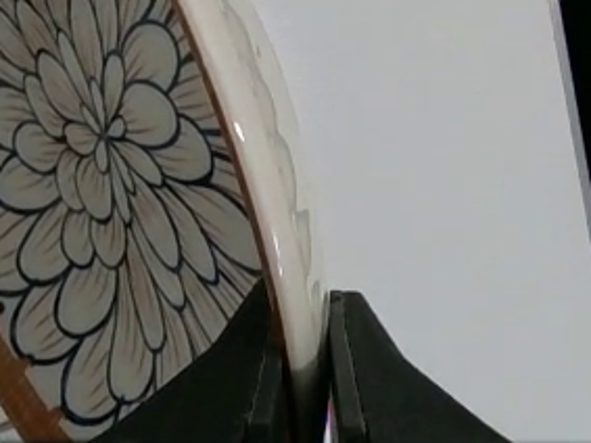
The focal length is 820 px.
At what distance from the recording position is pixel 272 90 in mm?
122

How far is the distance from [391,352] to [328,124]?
1.071 ft

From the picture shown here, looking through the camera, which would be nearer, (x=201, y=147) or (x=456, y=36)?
(x=201, y=147)

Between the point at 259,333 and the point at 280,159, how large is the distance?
25 millimetres

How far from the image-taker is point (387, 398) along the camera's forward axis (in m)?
0.09

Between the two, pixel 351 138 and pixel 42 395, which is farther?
pixel 351 138

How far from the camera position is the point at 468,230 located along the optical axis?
480mm

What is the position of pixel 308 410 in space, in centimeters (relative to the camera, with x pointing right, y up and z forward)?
(0.2, -2.6, 11.5)

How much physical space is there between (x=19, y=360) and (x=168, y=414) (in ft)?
0.56

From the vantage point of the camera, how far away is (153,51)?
16.8 centimetres

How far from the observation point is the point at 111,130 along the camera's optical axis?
194 millimetres

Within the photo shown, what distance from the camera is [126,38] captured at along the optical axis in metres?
0.17

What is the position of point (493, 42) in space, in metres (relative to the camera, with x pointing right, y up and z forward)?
(0.117, 0.105, 0.477)

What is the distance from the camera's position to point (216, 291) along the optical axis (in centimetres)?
18.1

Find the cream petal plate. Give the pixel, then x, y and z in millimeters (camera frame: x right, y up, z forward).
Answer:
(72,92), at (-55, 32, 203)

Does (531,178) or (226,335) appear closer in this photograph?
(226,335)

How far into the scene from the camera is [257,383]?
99 mm
